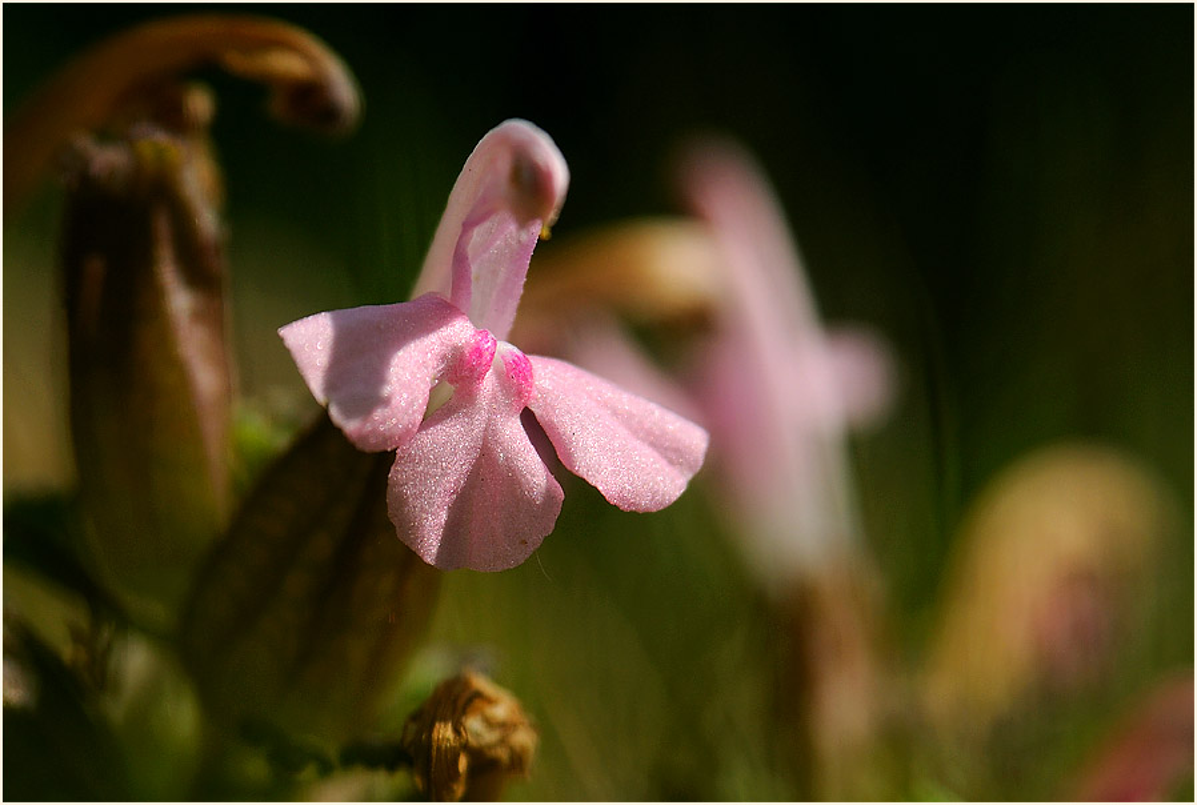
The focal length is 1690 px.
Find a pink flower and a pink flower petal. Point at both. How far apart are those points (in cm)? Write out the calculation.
Pink flower: at (487, 380), depth ~ 4.8 cm
Pink flower petal: at (473, 480), depth ~ 4.7 cm
Difference across the image ~ 0.3 cm
Depth difference = 4.8 - 4.7 = 0.1 cm
Total distance = sqrt(difference across the image**2 + depth difference**2) = sqrt(0.3**2 + 0.1**2) = 0.3 cm
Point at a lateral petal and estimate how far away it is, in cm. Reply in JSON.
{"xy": [377, 364], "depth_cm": 4.6}
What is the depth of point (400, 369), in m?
0.05
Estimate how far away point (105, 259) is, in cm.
5.9
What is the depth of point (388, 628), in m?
0.06
